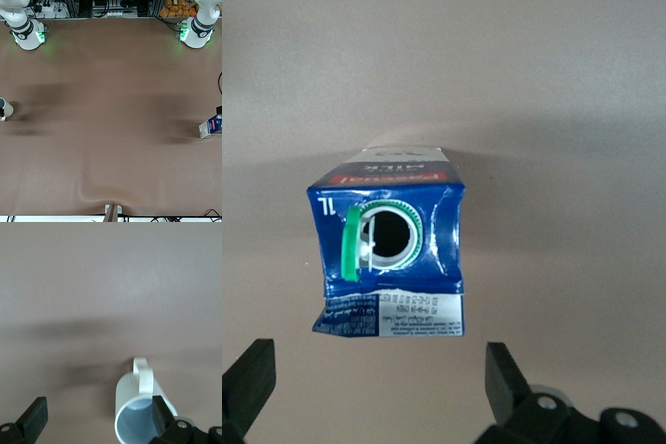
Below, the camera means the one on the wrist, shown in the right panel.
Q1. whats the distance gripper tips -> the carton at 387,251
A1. 51 millimeters

